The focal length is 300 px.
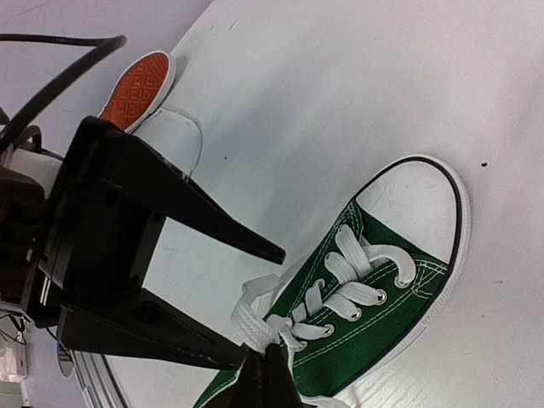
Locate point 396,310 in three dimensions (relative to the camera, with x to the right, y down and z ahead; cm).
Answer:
(7.2, 6.1, 15.2)

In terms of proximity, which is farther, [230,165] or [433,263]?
[230,165]

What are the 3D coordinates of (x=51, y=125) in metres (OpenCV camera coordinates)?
(-0.424, -0.151, 0.447)

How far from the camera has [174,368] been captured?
0.883ft

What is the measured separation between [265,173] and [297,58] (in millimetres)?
143

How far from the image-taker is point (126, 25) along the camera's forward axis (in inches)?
17.54

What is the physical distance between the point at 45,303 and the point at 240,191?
210 millimetres

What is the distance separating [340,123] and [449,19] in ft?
0.537

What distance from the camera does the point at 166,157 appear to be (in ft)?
1.261

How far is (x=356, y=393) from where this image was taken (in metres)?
0.175

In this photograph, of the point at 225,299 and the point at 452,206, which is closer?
the point at 452,206

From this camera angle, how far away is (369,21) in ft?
0.889

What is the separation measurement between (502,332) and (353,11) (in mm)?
345

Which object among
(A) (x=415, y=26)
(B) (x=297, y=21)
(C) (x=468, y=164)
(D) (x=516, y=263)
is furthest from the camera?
(B) (x=297, y=21)

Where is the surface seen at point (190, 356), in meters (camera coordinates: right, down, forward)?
(-0.033, 0.061, 0.105)

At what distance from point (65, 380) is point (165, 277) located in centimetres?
35.8

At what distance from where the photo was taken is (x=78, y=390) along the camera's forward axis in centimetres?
35.1

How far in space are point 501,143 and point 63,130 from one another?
25.87 inches

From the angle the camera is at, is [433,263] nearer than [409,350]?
Yes

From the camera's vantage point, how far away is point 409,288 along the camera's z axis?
0.151m

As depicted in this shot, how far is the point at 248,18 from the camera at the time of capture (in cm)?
40.1

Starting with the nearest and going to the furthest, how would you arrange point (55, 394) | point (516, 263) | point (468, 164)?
point (516, 263), point (468, 164), point (55, 394)

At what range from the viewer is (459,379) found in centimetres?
14.2
